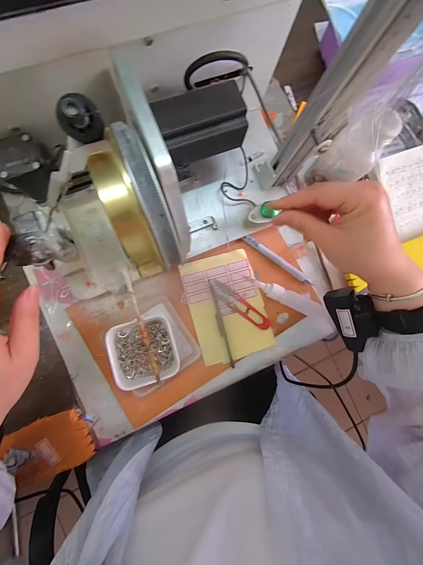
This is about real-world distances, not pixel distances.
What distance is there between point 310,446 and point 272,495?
117mm

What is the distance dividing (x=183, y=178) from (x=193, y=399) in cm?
31.3

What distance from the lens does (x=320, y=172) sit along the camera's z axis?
373 mm

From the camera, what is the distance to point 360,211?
216 mm

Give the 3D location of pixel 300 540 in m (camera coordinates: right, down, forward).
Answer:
(0.064, 0.187, 0.181)

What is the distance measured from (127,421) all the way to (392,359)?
13.06 inches

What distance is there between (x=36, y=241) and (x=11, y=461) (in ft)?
0.96

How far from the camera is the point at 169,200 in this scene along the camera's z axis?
0.588 ft

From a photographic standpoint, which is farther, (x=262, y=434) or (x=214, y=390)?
(x=214, y=390)

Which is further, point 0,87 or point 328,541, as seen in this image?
point 0,87

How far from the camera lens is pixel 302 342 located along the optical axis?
0.38m

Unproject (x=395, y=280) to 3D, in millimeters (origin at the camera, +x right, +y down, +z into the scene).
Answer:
(173, -2, 235)

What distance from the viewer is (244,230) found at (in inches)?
14.45

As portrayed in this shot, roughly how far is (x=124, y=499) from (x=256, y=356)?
0.730 feet

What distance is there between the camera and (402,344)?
25.3 cm

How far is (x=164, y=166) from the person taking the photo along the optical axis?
165 mm

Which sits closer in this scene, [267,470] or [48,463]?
[267,470]

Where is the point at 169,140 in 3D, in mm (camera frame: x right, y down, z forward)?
(-43, -147, 258)

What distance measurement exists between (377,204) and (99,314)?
0.34 metres

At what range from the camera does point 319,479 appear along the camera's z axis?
0.24m

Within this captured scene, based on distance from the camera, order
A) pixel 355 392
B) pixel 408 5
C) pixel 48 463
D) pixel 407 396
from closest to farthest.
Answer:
pixel 408 5, pixel 407 396, pixel 48 463, pixel 355 392

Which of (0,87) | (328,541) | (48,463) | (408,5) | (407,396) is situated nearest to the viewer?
(408,5)

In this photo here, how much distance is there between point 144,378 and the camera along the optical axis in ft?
1.06
